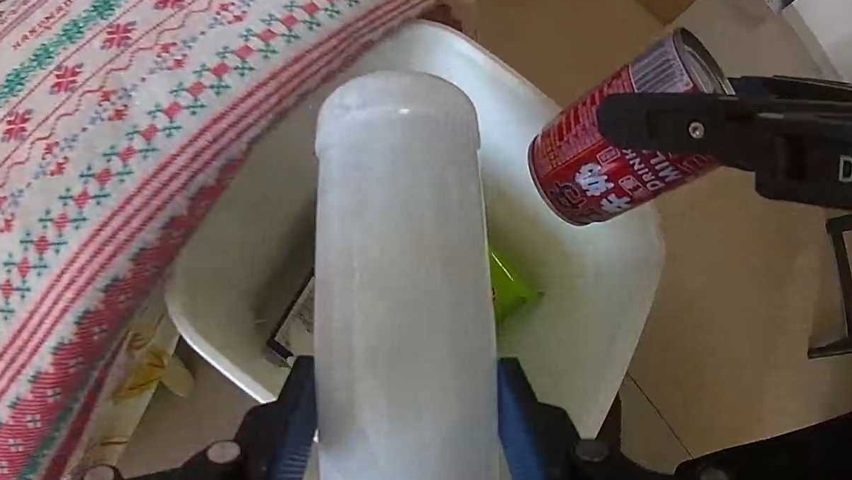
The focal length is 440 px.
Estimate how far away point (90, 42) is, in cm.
12.9
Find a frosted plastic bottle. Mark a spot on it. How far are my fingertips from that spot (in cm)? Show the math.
Where the fingertips would meet: at (405, 373), depth ≈ 13.1 cm
Frosted plastic bottle: at (399, 324), depth ≈ 9.6 cm
Ahead = object depth − fingertip depth = 9.6 − 13.1 = -3.5 cm
Right of the fingertips ≈ -0.1 cm
Down from the fingertips ≈ -2.0 cm
Straight-line distance = √(ahead² + right² + down²) = √((-3.5)² + (-0.1)² + (-2.0)²) = 4.0 cm
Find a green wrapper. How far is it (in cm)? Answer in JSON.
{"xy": [513, 289], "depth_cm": 34.8}
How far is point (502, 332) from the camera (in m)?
0.380
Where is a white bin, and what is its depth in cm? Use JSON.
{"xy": [594, 352], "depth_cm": 23.1}
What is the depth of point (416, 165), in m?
0.106
